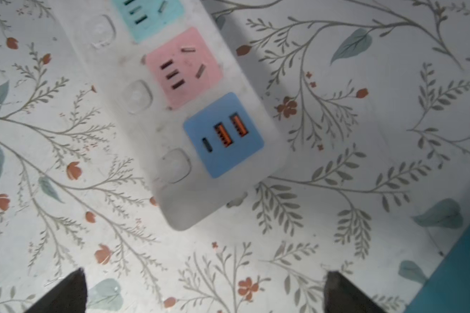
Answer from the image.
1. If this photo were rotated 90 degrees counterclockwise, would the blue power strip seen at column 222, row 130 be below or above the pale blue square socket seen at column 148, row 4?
above
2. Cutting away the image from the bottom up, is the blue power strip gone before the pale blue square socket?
yes
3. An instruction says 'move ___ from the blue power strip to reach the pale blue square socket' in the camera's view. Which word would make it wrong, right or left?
right
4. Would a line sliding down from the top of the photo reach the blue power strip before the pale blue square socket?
no
